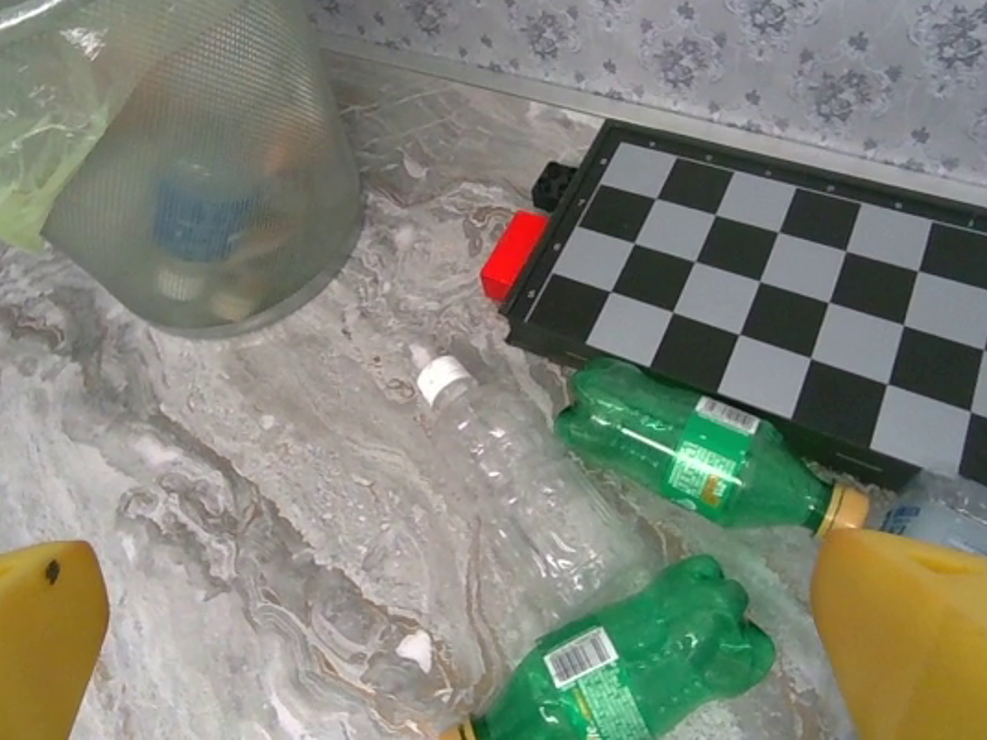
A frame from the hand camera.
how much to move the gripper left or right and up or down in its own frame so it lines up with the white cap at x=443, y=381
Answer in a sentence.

In the gripper frame, pointing the fingers straight at the white cap at x=443, y=381 calls for a shift of 0.4 centimeters to the left and 15.7 centimeters down.

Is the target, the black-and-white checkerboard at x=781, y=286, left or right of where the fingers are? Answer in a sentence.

From the hand's current position, the black-and-white checkerboard at x=781, y=286 is to the right.

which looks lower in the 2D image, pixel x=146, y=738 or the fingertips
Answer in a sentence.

In the 2D image, pixel x=146, y=738 appears lower than the fingertips.

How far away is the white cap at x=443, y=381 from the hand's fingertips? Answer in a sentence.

Distance from the claw tips to the white cap at x=443, y=381 is estimated at 33.8 centimeters.

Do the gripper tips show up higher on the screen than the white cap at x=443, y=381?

No.

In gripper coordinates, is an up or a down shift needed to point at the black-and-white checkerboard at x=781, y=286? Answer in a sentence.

In the end effector's frame, the vertical direction toward the black-and-white checkerboard at x=781, y=286 is down.

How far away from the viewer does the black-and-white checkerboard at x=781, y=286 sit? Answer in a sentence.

From the viewpoint of this photo, the black-and-white checkerboard at x=781, y=286 is 43.0 centimeters away.

